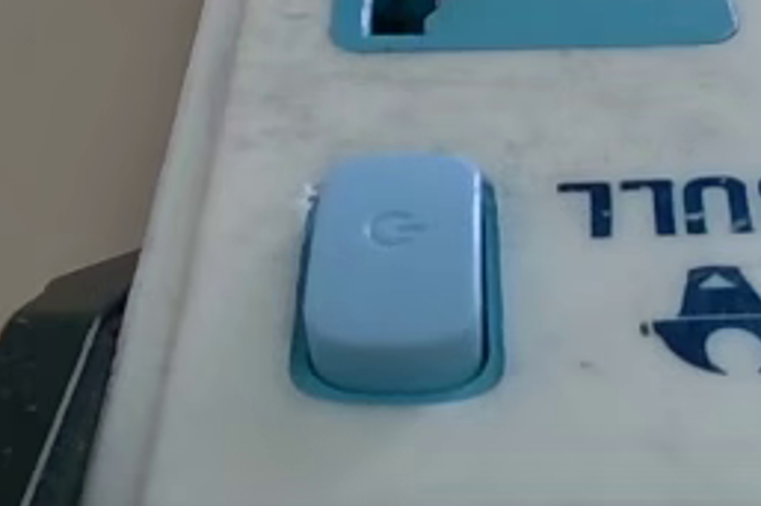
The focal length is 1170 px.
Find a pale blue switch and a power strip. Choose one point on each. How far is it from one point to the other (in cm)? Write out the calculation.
Pale blue switch: pixel (398, 229), depth ≈ 7.3 cm
Power strip: pixel (575, 409), depth ≈ 6.7 cm
Offset in the image plane ≈ 1.4 cm
Depth offset = 7.3 - 6.7 = 0.6 cm
Straight-line distance = sqrt(offset in the image plane^2 + depth offset^2) = sqrt(1.4^2 + 0.6^2) = 1.5 cm
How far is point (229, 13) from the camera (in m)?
0.099
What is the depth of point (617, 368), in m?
0.069
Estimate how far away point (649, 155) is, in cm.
8.2
